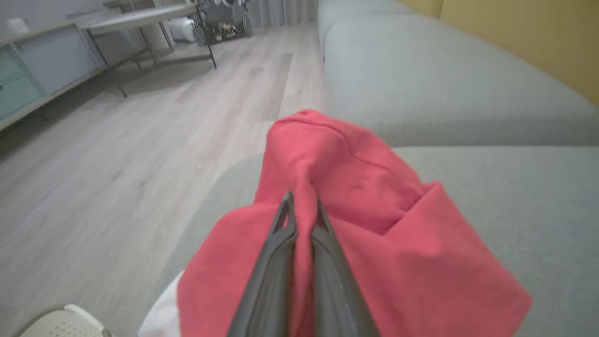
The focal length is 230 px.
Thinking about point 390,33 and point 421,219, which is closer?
point 421,219

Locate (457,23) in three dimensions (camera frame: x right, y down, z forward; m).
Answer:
(0.732, -0.724, 1.022)

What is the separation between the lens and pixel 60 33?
1422 mm

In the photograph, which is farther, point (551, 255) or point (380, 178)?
point (551, 255)

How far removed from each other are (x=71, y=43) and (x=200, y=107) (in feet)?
3.795

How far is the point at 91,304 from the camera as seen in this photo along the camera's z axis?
23.05 inches

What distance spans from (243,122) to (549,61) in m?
1.163

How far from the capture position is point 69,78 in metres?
1.508

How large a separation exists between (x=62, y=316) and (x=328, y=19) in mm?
1757

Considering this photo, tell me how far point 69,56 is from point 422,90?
222.8 cm

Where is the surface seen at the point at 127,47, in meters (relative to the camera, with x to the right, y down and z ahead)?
(-1.562, -1.195, 2.002)

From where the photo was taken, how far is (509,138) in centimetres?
44.3

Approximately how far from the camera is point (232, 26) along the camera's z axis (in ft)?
8.662

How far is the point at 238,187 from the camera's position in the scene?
1.065 ft

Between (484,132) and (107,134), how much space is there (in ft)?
5.442

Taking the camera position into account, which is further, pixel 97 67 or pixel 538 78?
pixel 97 67

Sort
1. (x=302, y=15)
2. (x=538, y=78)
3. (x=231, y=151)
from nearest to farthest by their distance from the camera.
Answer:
(x=538, y=78), (x=231, y=151), (x=302, y=15)

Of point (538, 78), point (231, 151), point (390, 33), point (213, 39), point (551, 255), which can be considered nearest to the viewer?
point (551, 255)

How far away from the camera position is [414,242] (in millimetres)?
104

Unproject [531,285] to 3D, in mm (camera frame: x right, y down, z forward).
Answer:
(187, 86, 174)

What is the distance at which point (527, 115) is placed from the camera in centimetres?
43.3

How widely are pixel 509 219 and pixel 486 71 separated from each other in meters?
0.481

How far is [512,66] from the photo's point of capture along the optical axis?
1.787ft
